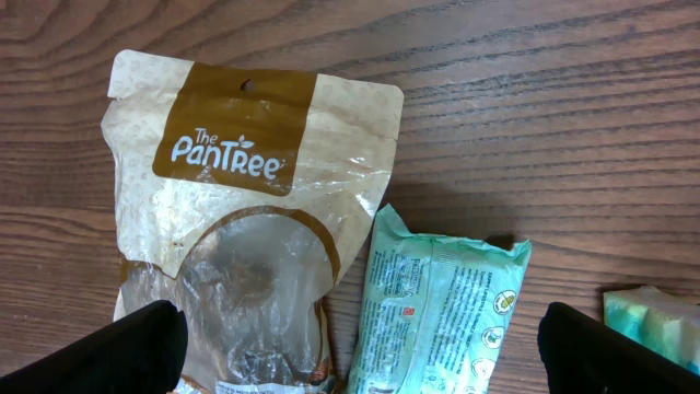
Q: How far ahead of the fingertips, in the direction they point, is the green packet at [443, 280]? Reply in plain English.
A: 63 mm from the fingertips.
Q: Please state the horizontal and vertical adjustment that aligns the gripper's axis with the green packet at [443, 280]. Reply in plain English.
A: To center the green packet at [443, 280] on the tool axis, the gripper moves 44 mm right and 37 mm down.
